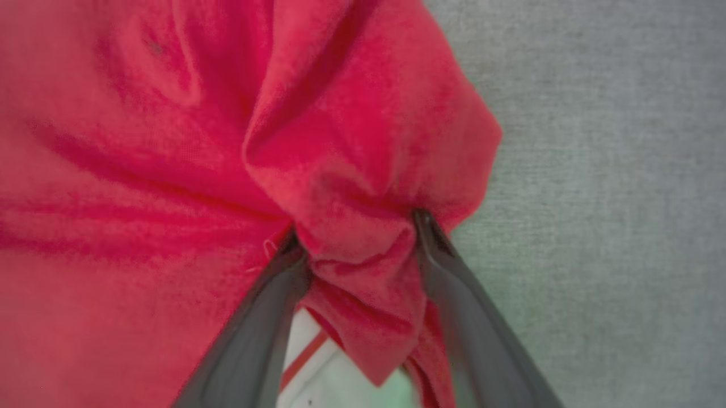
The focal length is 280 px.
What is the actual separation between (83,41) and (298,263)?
11.2 centimetres

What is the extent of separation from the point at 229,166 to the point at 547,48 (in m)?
0.116

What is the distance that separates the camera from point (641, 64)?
90mm

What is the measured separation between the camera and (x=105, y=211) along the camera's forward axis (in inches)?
4.12

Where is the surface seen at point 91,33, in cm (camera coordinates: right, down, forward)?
(-9.7, -6.0, 9.3)

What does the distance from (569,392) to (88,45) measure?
0.738 feet

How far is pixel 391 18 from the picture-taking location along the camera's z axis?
85mm

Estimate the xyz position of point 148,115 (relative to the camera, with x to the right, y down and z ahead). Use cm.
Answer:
(-7.6, -3.0, 9.6)

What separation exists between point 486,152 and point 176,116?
10.8cm

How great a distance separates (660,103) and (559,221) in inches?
2.12

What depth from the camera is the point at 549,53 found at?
0.091m

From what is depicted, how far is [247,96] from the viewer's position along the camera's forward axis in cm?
9.6

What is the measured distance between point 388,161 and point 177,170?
0.076 metres

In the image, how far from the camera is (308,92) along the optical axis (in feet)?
0.297

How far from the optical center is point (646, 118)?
9.1 centimetres

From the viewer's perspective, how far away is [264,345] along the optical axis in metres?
0.064

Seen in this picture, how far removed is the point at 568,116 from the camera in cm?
9.3

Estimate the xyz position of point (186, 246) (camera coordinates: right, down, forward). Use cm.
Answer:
(-6.7, 1.8, 10.5)
